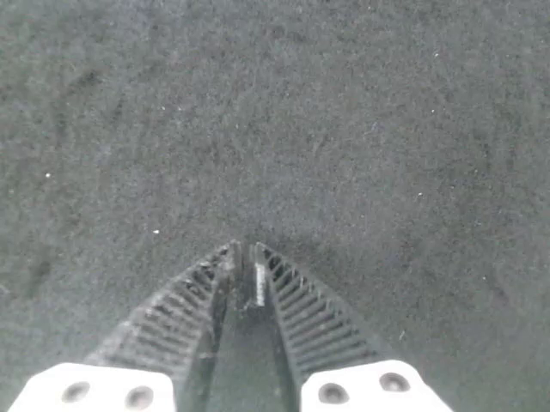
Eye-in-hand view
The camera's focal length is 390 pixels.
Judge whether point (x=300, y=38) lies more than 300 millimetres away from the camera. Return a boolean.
false

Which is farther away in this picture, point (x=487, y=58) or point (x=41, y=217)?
point (x=487, y=58)

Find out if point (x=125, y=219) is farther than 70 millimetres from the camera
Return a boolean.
true

